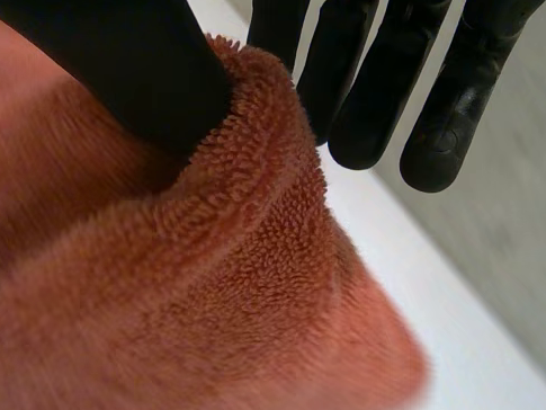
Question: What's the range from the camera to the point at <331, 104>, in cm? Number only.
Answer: 13.8

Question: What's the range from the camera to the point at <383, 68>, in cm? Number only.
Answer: 12.5

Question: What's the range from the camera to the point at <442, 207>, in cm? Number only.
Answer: 58.4

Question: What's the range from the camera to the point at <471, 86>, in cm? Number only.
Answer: 11.1

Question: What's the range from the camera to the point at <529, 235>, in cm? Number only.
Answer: 52.7

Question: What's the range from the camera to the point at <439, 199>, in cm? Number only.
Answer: 58.6

